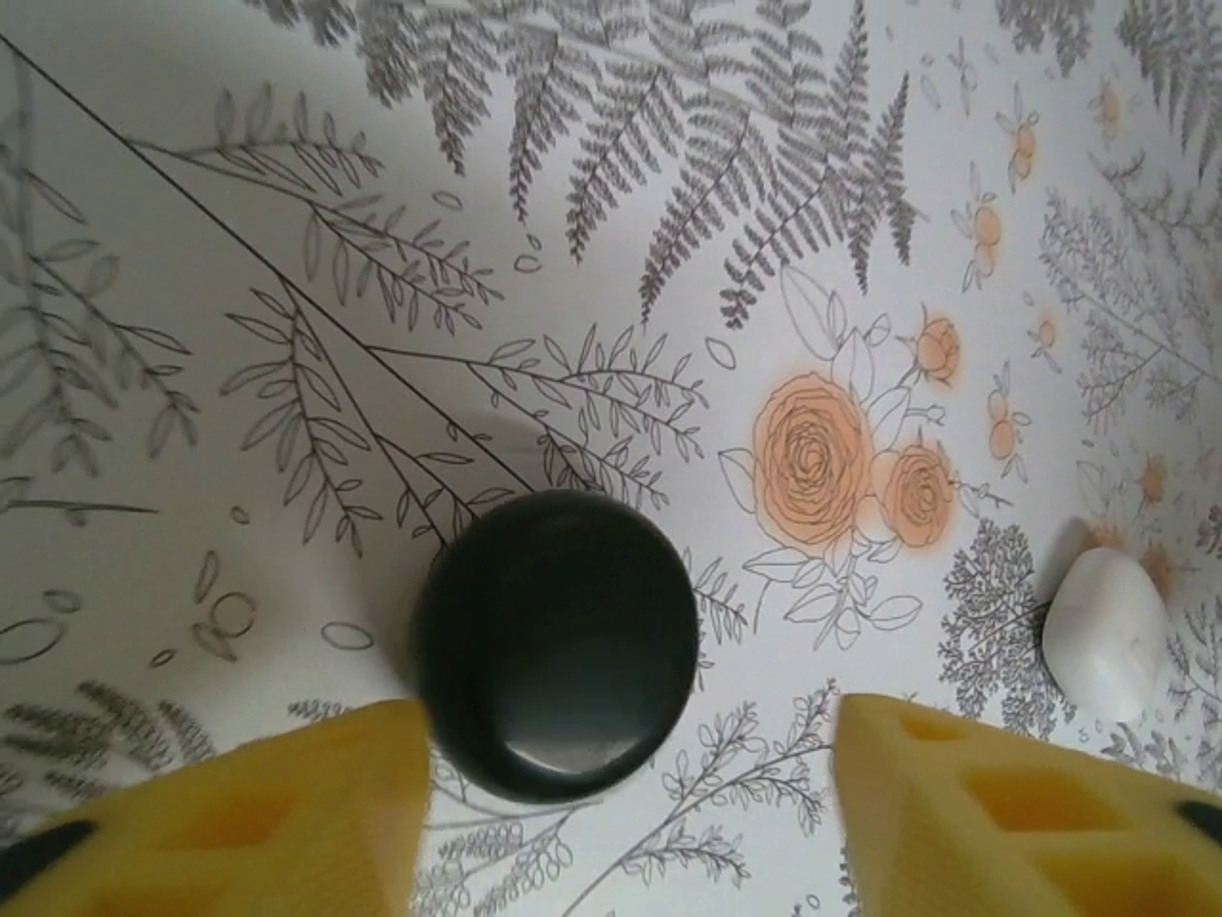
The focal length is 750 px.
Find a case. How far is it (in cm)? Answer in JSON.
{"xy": [1106, 631], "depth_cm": 21.1}
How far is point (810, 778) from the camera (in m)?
0.170
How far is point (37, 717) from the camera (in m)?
0.093
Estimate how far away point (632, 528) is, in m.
0.118
